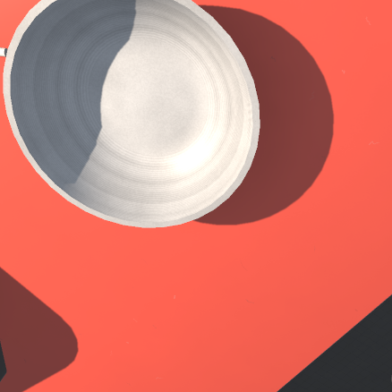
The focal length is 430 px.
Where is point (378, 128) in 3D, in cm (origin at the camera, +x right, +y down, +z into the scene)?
(8.9, -3.3, 20.2)

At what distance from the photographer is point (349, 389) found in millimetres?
1473

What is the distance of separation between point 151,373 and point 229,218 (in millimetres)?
148

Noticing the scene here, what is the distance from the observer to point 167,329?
294 millimetres

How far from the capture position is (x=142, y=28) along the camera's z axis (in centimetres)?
19.3

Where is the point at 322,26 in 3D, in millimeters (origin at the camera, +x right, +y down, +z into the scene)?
(56, -75, 185)

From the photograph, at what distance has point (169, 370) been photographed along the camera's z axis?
1.031ft

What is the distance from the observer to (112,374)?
0.326 meters

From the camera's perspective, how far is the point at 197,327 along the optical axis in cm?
28.9

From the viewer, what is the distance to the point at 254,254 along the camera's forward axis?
0.252m

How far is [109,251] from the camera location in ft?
0.880

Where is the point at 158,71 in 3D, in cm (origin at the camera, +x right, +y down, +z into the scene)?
(-1.7, -5.9, 20.4)

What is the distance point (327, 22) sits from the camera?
184mm

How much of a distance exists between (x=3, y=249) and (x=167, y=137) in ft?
0.449

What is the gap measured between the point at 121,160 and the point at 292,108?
0.091 meters
